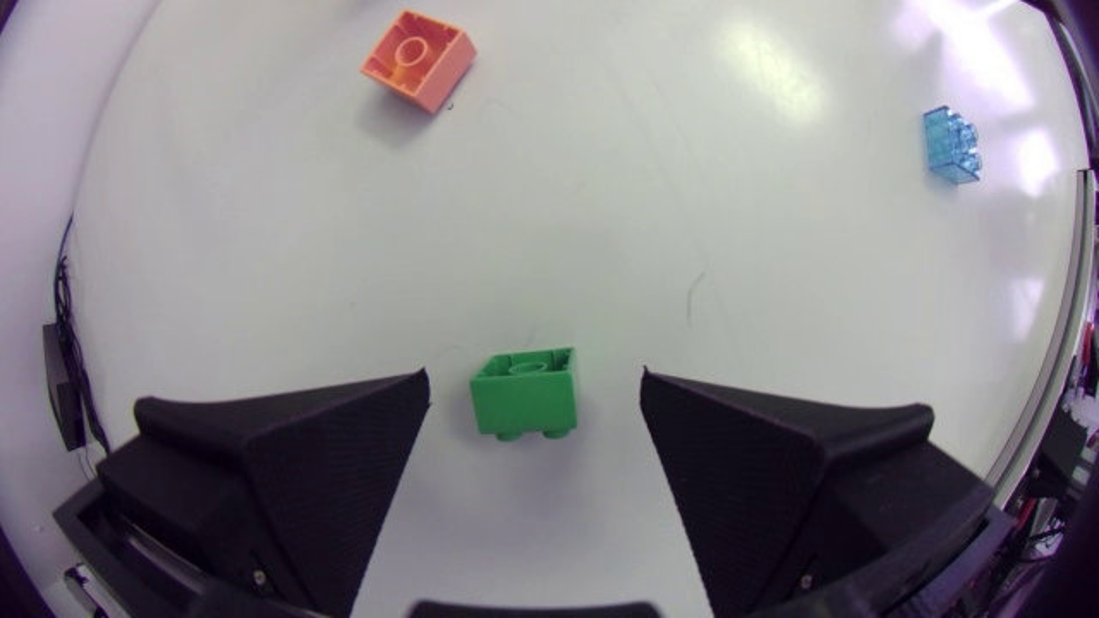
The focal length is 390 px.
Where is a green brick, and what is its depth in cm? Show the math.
Location: (528, 393)
Opposite edges: (473, 398), (574, 391)
Span in the image = √((574 − 473)² + (398 − 391)²) = 101 px
True span ≈ 3.1 cm
Depth = focal length × true span / span in the image = 390 × 3.1 / 101 = 12.0 cm
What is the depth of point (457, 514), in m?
0.156
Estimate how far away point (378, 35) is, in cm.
14.7
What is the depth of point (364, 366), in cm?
15.7
